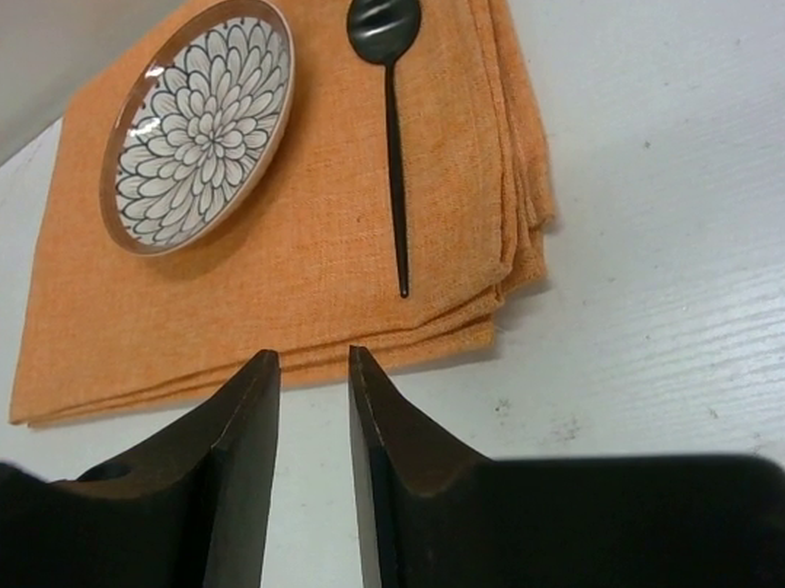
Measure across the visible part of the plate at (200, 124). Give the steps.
Real size: about 20.0 cm
Opposite edges: (128, 251), (270, 3)
Size in the image = sqrt((270 - 128)^2 + (251 - 3)^2) = 286 px
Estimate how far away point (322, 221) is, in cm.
33.9
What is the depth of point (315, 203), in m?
0.347
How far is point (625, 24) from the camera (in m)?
0.280
